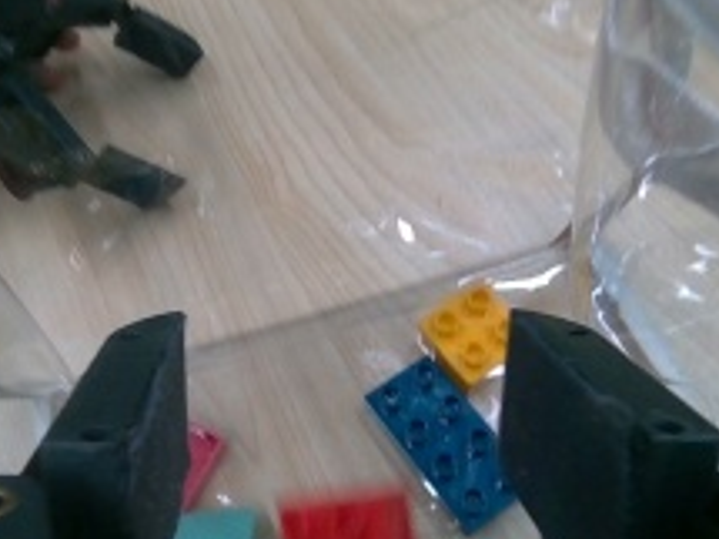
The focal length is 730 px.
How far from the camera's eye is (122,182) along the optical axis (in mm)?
310

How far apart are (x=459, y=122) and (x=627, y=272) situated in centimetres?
10.4

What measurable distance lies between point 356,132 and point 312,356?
117 millimetres

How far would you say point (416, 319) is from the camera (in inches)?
12.13

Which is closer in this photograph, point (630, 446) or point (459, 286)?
point (630, 446)

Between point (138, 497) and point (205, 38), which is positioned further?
point (205, 38)

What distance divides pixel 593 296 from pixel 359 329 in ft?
0.320

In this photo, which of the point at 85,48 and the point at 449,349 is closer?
the point at 449,349

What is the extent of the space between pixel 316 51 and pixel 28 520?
1.138 ft

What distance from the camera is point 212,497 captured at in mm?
271

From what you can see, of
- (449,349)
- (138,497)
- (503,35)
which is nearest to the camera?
(138,497)

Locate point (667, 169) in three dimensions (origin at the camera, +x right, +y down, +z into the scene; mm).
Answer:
(63, -20, 160)

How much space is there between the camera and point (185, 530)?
24.2 centimetres

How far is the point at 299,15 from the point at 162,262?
6.36 inches

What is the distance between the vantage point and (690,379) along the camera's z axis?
0.971 ft

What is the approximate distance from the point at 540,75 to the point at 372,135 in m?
0.089

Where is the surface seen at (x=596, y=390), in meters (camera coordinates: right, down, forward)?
(0.027, 0.014, 0.085)

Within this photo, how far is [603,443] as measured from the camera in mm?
81

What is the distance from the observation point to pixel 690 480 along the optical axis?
76 mm

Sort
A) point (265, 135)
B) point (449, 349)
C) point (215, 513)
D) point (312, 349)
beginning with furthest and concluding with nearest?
point (265, 135) > point (312, 349) > point (449, 349) > point (215, 513)

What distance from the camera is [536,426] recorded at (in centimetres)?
9.8

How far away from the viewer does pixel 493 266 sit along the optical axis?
12.61 inches

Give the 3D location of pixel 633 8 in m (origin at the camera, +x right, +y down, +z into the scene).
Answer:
(0.050, -0.048, 0.143)
